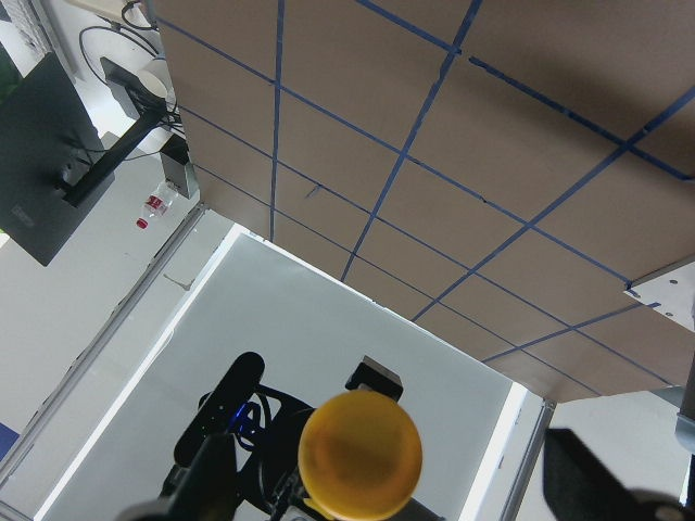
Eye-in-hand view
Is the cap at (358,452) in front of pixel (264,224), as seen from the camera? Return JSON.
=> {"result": true}
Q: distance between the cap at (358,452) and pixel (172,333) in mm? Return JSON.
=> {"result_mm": 2330}
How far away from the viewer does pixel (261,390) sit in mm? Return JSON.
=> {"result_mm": 355}
